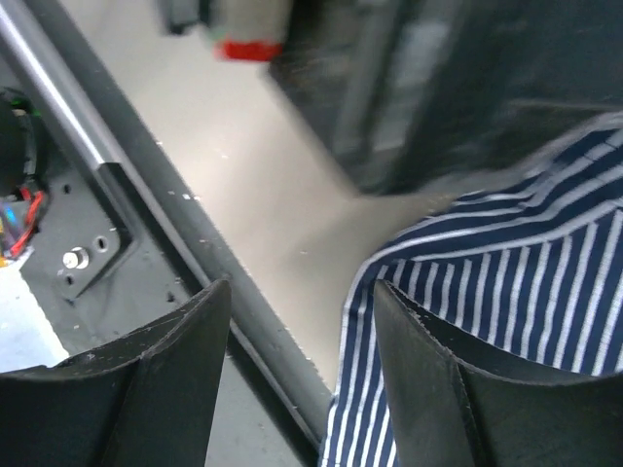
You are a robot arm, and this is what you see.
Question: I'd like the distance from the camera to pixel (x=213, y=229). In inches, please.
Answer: Depth: 8.7 in.

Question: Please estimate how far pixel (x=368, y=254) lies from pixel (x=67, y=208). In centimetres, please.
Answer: About 18.3 cm.

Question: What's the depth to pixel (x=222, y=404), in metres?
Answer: Somewhere near 0.215 m.

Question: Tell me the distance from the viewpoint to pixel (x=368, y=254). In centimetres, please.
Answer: It's roughly 17.0 cm from the lens.

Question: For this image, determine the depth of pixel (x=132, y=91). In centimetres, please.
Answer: Roughly 20.7 cm.

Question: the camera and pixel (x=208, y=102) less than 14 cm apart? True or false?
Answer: false

